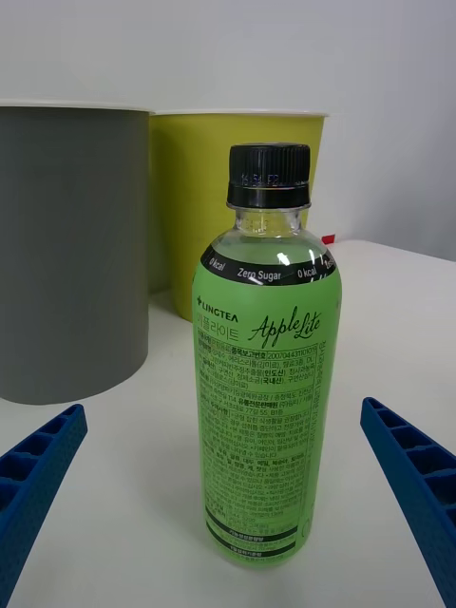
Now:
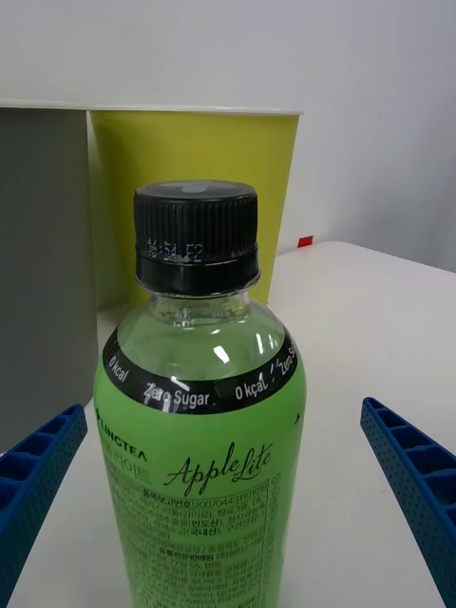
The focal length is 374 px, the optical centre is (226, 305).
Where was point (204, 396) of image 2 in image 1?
[278, 274]
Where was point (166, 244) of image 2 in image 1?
[255, 175]
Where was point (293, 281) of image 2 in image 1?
hidden
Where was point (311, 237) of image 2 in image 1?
[333, 236]
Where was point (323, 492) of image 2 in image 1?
[350, 434]
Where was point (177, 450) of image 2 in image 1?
[259, 311]
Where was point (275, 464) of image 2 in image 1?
[322, 331]
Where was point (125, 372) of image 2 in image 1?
[223, 264]
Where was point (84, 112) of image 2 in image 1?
[149, 115]
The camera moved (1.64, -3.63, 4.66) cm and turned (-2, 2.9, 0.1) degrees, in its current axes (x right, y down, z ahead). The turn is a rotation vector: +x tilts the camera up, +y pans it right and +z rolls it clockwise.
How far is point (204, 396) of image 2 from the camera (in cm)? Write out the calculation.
Match in image 1: (278, 274)
Lens distortion: small
Without the rotation = (278, 274) rotated by (2, -2.9, -0.1) degrees = (259, 261)
Disparity in y = 261 - 396 = -135 px
Pixels from centre = 261 - 305 = -44 px
Depth = (focal length * move down - pixels from centre * move ahead) / disparity = (374 * (-3.63) - (-44) * 4.66) / (-135) = (-1357.62 - (-205.04)) / (-135) = -1152.58 / (-135) = 8.5 cm
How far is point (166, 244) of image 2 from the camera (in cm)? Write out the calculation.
Match in image 1: (255, 175)
Lens distortion: small
Without the rotation = (255, 175) rotated by (2, -2.9, -0.1) degrees = (236, 161)
Disparity in y = 161 - 244 = -83 px
Pixels from centre = 161 - 305 = -144 px
Depth = (focal length * move down - pixels from centre * move ahead) / disparity = (374 * (-3.63) - (-144) * 4.66) / (-83) = (-1357.62 - (-671.04)) / (-83) = -686.58 / (-83) = 8.3 cm
